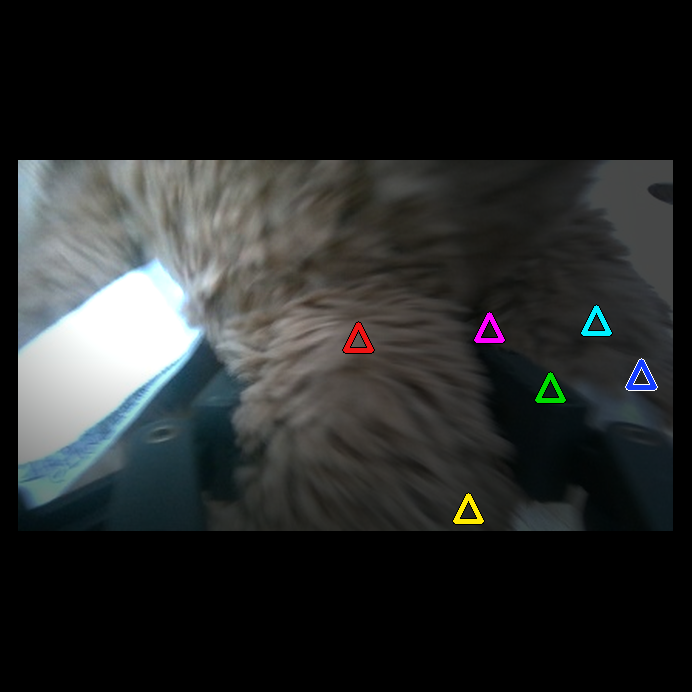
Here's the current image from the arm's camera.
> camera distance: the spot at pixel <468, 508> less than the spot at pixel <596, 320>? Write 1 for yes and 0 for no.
1
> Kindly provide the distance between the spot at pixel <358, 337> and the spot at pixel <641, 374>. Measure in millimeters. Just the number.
76
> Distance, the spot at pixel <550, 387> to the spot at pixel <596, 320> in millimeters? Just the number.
34
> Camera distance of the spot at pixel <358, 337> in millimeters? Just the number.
77
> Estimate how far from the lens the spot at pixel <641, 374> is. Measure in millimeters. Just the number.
88
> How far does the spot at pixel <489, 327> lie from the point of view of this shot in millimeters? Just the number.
90
